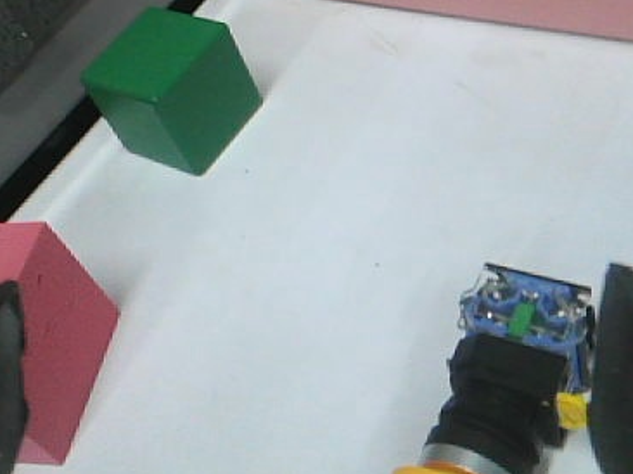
Camera-to-green cube at [172, 85] range? Answer: 0.340 meters
Planning a pinch grasp: is the green cube at [172, 85] narrower than the 0.03 meters finger gap? Answer: nope
